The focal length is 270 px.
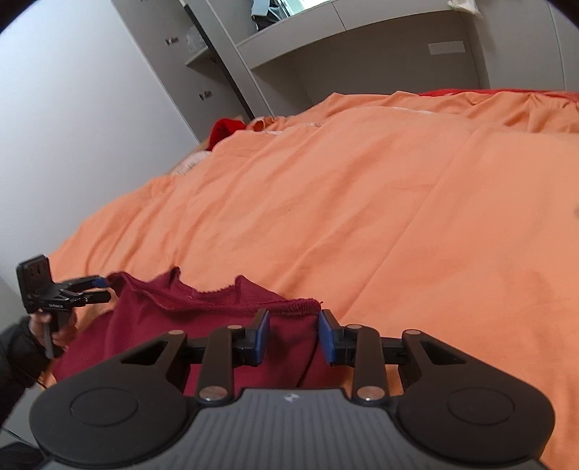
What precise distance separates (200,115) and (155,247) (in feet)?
6.430

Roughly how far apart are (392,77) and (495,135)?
1965mm

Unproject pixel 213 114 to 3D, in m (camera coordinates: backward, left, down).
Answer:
(-2.084, 0.727, -1.239)

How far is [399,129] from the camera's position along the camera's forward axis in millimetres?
362

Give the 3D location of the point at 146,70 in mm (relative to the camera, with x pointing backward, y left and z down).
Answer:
(-1473, 1138, -1407)

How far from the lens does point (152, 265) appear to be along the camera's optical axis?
1.492 feet

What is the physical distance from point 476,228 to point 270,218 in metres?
0.247

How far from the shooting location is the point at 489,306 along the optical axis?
0.438 feet

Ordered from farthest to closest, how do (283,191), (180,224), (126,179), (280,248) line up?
(126,179)
(180,224)
(283,191)
(280,248)

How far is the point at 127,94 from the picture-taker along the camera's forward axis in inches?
55.80

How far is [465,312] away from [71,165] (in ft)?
6.462

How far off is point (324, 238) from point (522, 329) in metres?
0.210

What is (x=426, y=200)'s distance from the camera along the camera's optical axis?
24.7cm

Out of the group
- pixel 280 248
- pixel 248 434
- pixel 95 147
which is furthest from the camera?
pixel 95 147

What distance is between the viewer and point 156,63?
4.988ft

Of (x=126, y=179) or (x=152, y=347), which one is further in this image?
(x=126, y=179)

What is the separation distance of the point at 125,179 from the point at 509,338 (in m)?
2.044

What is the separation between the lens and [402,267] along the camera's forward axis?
8.22 inches

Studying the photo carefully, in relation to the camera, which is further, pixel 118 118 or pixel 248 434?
pixel 118 118

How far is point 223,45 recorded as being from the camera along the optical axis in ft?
4.375

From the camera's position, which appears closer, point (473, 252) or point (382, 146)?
point (473, 252)

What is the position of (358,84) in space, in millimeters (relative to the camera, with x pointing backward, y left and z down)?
(-1860, -511, -1394)

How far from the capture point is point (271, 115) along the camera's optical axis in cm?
178.0
